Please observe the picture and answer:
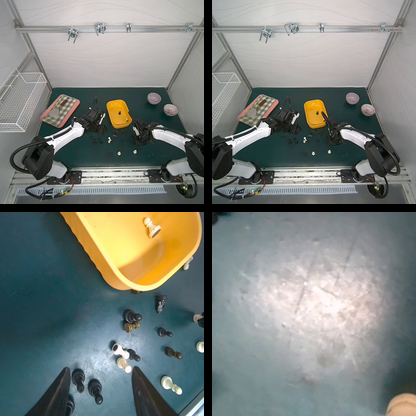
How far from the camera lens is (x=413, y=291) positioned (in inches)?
3.26

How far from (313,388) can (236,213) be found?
0.068 meters

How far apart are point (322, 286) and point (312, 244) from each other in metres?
0.014

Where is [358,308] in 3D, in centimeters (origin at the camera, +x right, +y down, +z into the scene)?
(1.6, -0.2, 9.4)

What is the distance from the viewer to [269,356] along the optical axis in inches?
4.64

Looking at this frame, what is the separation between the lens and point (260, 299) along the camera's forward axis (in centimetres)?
10.8

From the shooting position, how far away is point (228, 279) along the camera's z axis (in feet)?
0.363

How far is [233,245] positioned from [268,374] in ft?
0.165

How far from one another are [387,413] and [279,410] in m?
0.050

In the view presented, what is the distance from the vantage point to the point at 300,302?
0.335 feet

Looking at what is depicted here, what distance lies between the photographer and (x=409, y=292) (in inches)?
3.29

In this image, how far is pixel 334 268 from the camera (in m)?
0.091

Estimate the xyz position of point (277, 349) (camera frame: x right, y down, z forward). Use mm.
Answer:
(-12, 13, 115)

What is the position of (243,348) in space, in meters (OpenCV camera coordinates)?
(-0.026, 0.012, 0.122)

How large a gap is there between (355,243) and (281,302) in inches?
1.43

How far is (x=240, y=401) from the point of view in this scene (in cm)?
13.5

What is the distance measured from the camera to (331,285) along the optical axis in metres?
0.094

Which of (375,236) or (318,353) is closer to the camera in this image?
(375,236)
